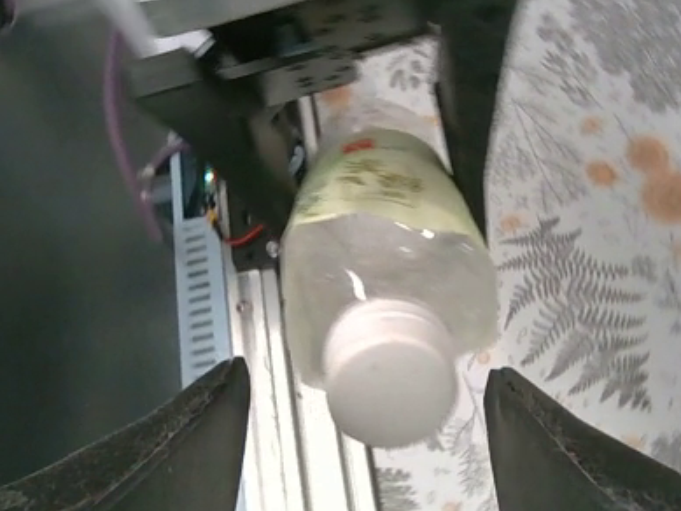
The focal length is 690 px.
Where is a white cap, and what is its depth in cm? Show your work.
Position in the image: (389, 347)
Edges: (384, 299), (395, 447)
Size in the image = sqrt((395 - 384)**2 + (447 - 299)**2) = 148 px
Physical size ~ 3.3 cm
Distance from the camera = focal length * physical size / size in the image = 690 * 3.3 / 148 = 15.4 cm
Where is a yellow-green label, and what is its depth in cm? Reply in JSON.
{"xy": [380, 172], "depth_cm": 21.2}
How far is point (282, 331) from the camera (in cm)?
52.3
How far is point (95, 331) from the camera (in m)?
0.549
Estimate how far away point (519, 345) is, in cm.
48.9
